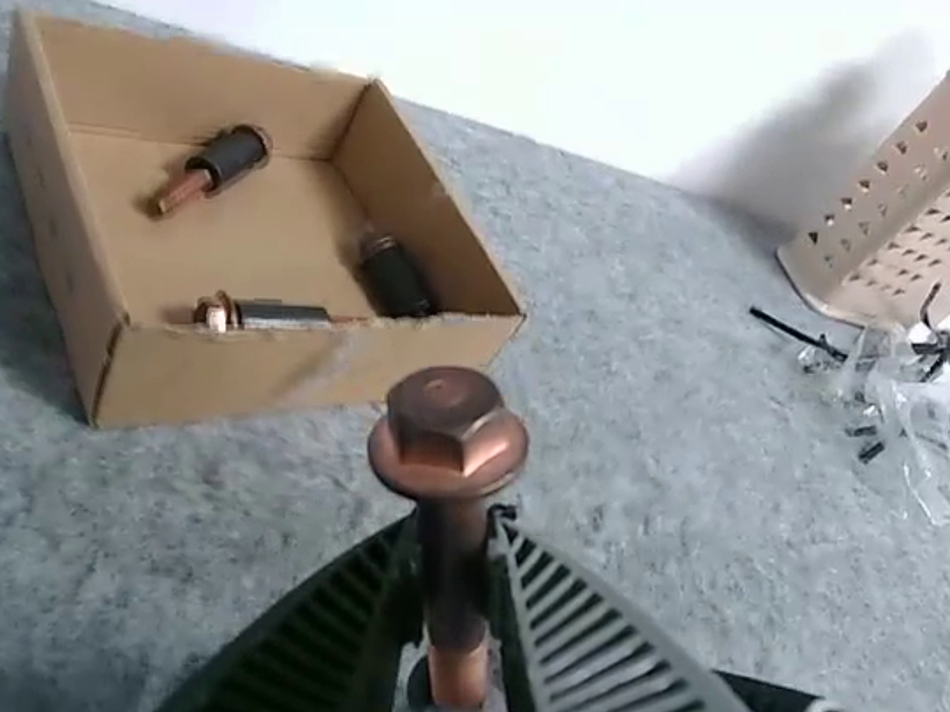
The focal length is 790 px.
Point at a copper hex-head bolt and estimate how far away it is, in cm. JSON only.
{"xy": [446, 464], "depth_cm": 9.9}
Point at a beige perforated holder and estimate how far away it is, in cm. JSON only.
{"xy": [927, 212], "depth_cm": 52.5}
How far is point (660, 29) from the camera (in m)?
0.485
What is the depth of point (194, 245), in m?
0.309
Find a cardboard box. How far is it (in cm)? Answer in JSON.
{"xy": [277, 374], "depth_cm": 26.0}
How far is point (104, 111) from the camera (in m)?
0.317
